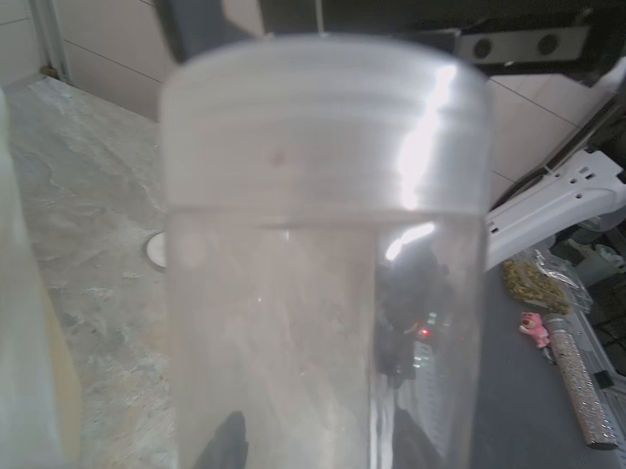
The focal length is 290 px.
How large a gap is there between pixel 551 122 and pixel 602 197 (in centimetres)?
36.9

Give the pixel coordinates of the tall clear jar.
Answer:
(321,249)

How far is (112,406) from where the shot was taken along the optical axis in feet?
0.98

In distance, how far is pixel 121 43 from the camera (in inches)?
23.76

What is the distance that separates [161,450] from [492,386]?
19.47 inches

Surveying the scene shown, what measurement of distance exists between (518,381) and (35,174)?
2.762 ft

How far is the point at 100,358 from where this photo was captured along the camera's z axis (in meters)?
0.32

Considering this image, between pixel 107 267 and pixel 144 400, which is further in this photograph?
pixel 107 267

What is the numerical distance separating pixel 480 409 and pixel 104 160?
0.72 meters

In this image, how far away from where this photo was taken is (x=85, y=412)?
0.29 metres

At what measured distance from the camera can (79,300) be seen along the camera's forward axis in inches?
13.88

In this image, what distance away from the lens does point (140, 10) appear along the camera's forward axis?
22.23 inches

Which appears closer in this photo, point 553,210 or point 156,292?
point 553,210

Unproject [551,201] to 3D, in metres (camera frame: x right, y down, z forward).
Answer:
(0.271, -0.034, 0.328)

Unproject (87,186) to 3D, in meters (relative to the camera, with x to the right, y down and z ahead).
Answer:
(-0.343, -0.068, 0.459)

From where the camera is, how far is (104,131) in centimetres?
54.8

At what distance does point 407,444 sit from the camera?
2.86 inches
